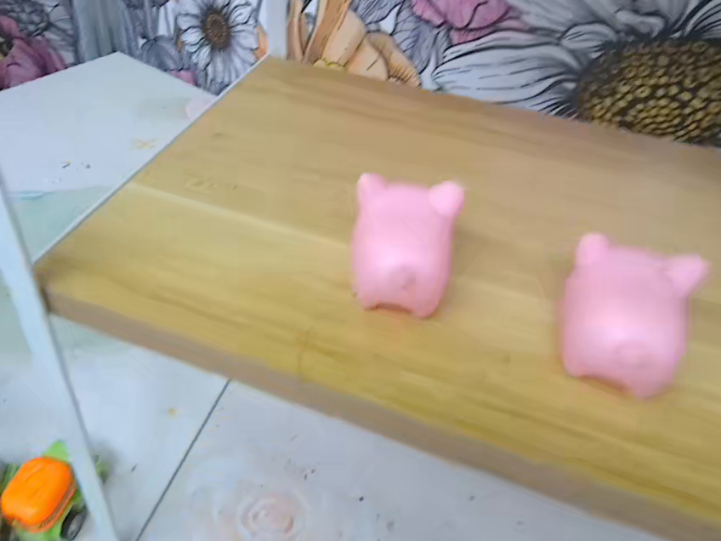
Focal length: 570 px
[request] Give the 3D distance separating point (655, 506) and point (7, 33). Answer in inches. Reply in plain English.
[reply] The real-world distance between point (655, 506) and point (7, 33) is approximately 29.8 inches.
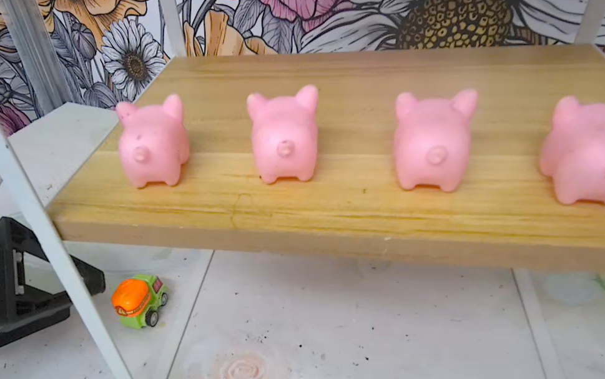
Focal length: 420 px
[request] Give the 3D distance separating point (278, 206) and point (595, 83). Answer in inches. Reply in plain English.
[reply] The real-world distance between point (278, 206) and point (595, 83) is approximately 7.9 inches.
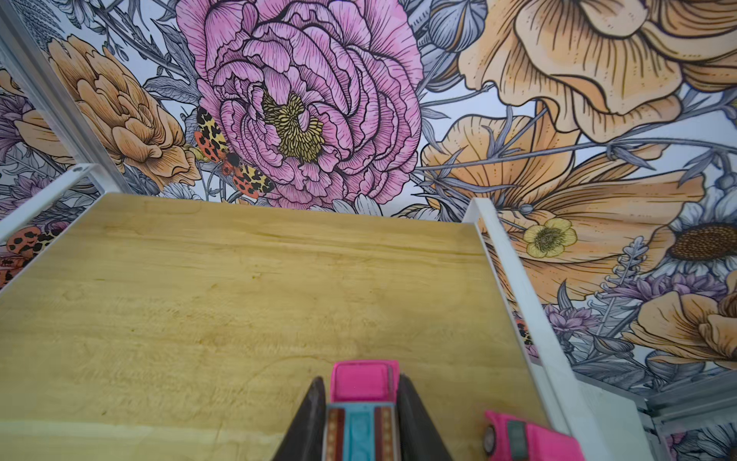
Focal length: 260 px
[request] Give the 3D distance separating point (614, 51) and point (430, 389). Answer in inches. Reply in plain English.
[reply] The real-world distance between point (614, 51) and point (430, 389) is approximately 11.7 inches.
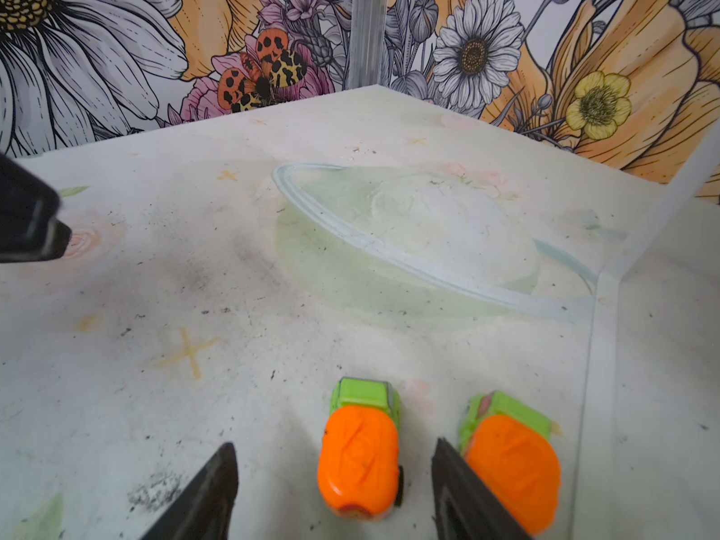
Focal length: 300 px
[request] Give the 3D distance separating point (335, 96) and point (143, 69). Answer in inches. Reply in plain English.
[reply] The real-world distance between point (335, 96) and point (143, 69) is approximately 10.0 inches.
